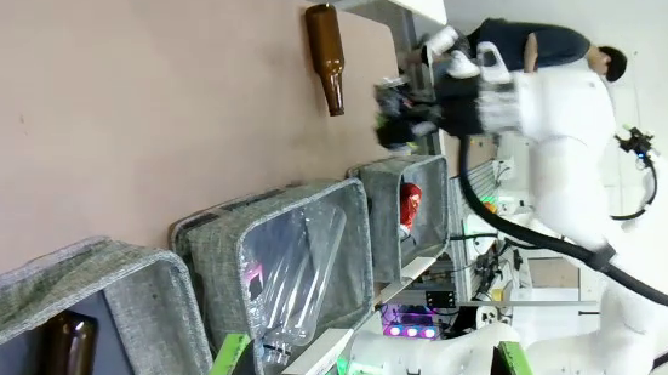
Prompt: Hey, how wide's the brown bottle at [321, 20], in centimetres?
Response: 5.1cm

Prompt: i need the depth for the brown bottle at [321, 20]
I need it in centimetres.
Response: 67.4cm

